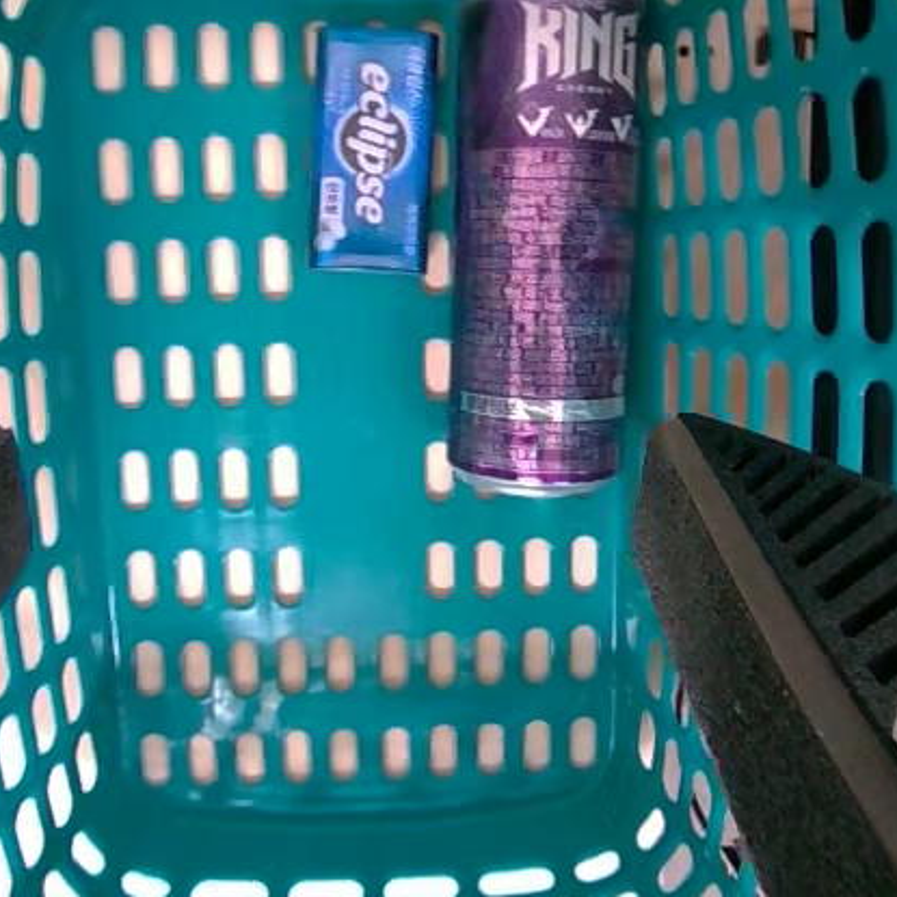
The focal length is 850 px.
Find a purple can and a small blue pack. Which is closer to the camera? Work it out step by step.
Purple can: at (547, 228), depth ~ 24.7 cm
Small blue pack: at (377, 154), depth ~ 27.3 cm
Comparison: 24.7 < 27.3
Closer: purple can
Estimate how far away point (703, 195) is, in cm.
24.7
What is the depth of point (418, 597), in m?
0.32
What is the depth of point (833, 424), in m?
0.20
